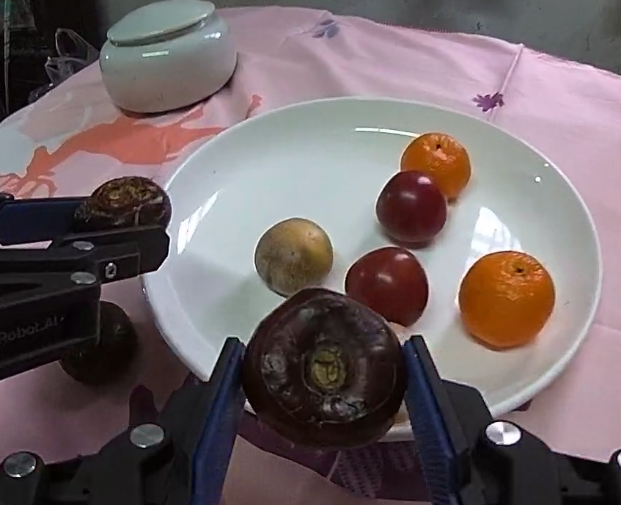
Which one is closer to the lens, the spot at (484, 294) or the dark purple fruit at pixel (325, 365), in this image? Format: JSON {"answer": "dark purple fruit at pixel (325, 365)"}
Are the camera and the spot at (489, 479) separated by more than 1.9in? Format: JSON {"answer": true}
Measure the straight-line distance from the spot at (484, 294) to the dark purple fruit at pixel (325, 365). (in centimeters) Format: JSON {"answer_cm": 11.5}
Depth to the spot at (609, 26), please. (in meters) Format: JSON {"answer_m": 0.673}
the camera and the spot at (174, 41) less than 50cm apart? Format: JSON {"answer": true}
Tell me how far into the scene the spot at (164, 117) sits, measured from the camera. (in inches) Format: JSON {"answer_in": 15.5}
